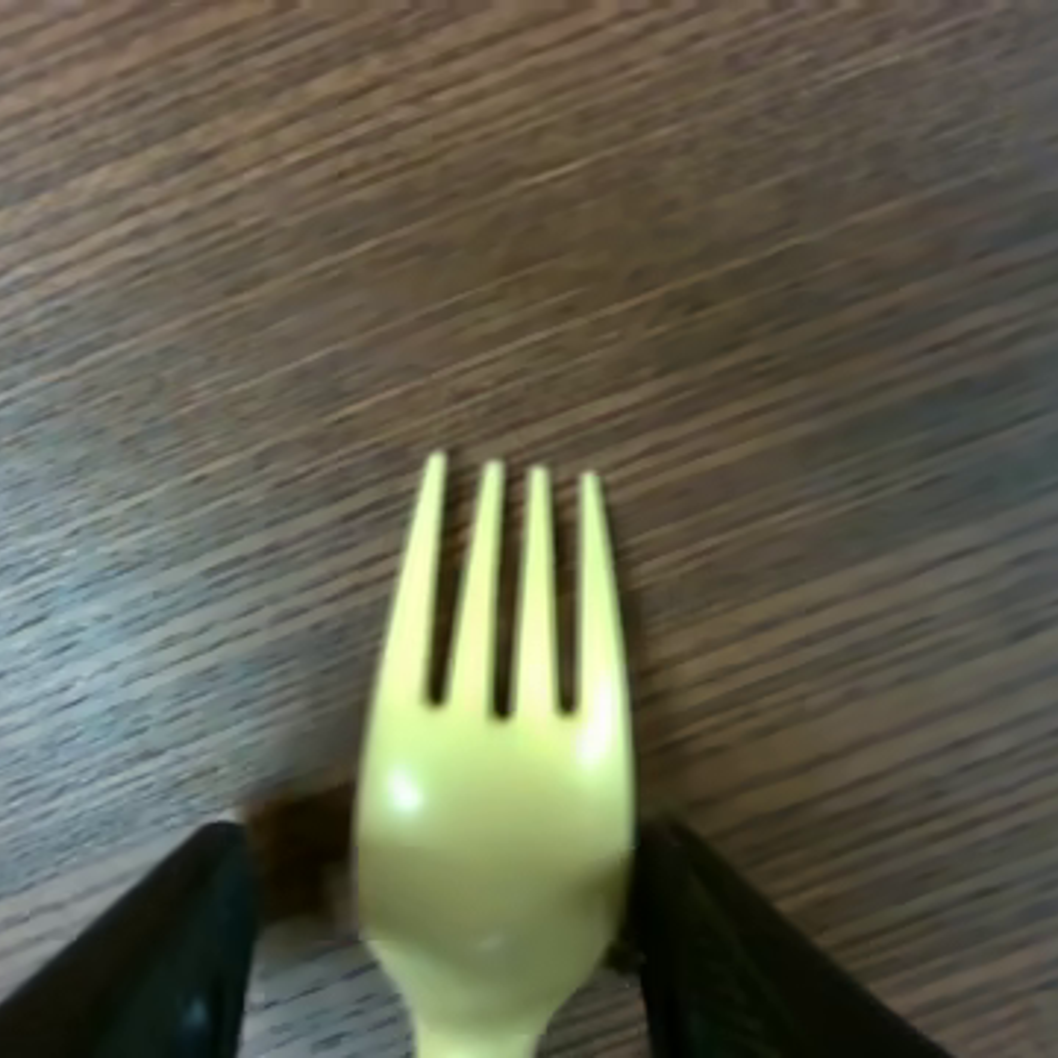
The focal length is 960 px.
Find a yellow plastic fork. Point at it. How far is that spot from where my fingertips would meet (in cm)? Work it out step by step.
Where the fingertips would meet: pixel (443, 869), depth: about 9.5 cm
Yellow plastic fork: pixel (495, 803), depth: about 9.3 cm
Ahead = object depth - fingertip depth = 9.3 - 9.5 = -0.2 cm
Right of the fingertips: about 0.5 cm
Down from the fingertips: about -0.7 cm
Total distance = sqrt(ahead^2 + right^2 + down^2) = sqrt((-0.2)^2 + 0.5^2 + (-0.7)^2) = 0.9 cm
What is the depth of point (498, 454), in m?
0.102
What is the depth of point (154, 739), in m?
0.105
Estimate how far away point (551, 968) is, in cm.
9.3
